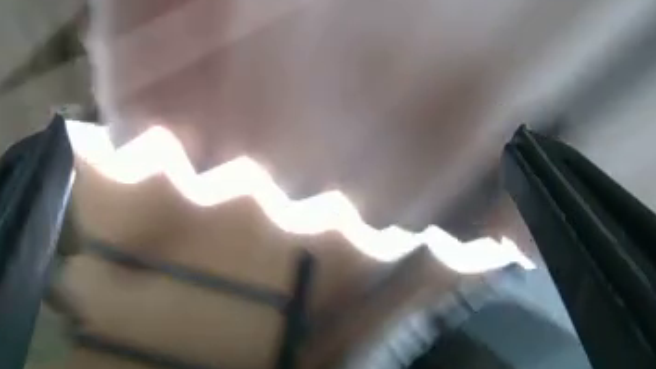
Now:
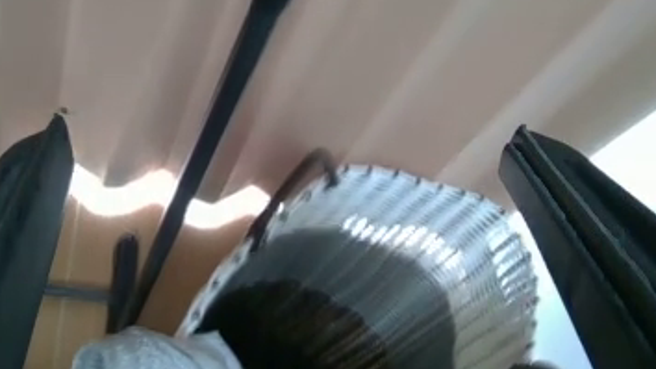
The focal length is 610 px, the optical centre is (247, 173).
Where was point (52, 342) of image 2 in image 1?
[234, 333]
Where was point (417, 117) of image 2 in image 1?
hidden
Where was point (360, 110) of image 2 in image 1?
hidden
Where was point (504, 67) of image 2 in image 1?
out of view
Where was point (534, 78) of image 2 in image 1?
out of view
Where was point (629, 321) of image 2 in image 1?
on the gripper
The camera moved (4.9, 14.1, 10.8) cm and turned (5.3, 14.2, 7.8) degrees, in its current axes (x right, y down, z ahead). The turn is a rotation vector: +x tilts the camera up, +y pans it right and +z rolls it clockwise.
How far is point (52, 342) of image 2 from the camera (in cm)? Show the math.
In image 1: (234, 333)
Lens distortion: small
With the camera's turn undone = (234, 333) rotated by (-5.3, -14.2, -7.8) degrees = (104, 413)
Disparity in y = 413 − 342 = 71 px
Pixels from centre = 413 − 173 = 240 px
Depth = (focal length × move down − pixels from centre × move ahead) / disparity = (610 × 14.1 − 240 × 10.8) / 71 = (8601 − 2592) / 71 = 6009 / 71 = 84.6 cm
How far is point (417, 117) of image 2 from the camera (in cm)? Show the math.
In image 1: hidden, so can't triangulate
Estimated depth ≈ 92.2 cm
